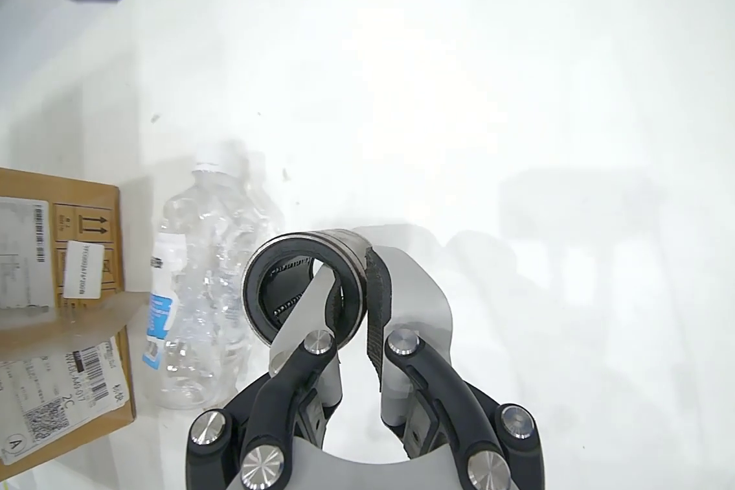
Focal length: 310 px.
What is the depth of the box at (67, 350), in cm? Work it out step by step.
Real span ≈ 23.0 cm
Edge pixels: (67, 179), (67, 451)
Span in pixels = 451 - 179 = 272 px
Distance = focal length * real span / span in pixels = 310 * 23.0 / 272 = 26.2 cm
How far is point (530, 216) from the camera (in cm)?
17.2
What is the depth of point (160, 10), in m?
0.270
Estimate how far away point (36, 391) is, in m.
0.232
